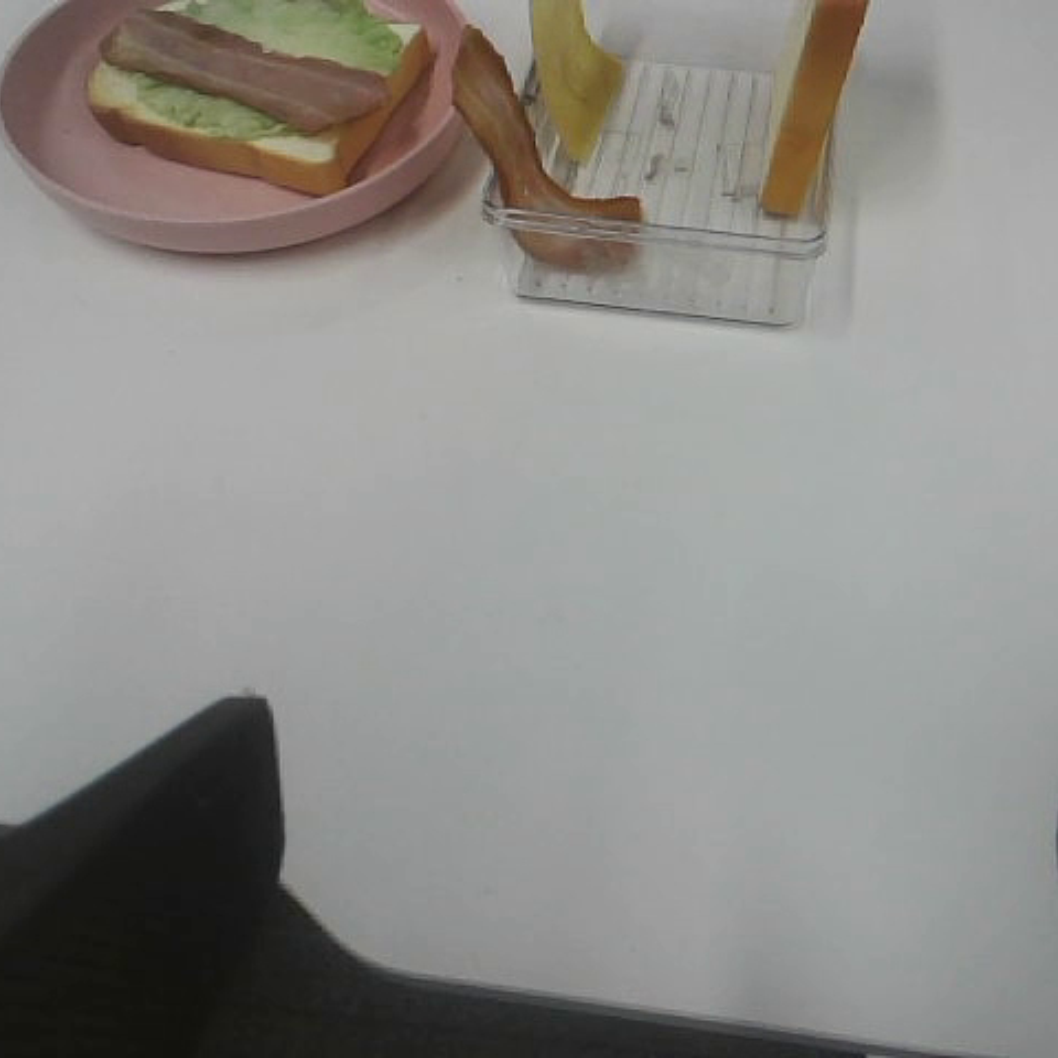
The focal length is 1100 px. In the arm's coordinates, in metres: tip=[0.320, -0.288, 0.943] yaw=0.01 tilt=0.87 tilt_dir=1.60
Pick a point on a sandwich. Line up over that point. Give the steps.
Sandwich: pixel (258, 93)
Where the gripper would land: (673, 975)
Offset right in the image ≈ -0.174 m
Offset up in the image ≈ 0.344 m
Image right, in the arm's axes = (cos(yaw), sin(yaw)) = (cos(0.01), sin(0.01)) = (1.000, 0.010)
Image up, in the arm's axes = (-sin(yaw), cos(yaw)) = (-0.010, 1.000)
Move = offset right × image right + offset up × image up = -0.174 × (1.000, 0.010) + 0.344 × (-0.010, 1.000) = (-0.177, 0.342) m
Target = tip + move = (0.320, -0.288) + (-0.177, 0.342) = (0.143, 0.054) m
Distance to move = √((-0.177)² + 0.342²) = 0.385 m
Lined up before the move (within 0.02 m)? 0.385 ≥ 0.02, so no
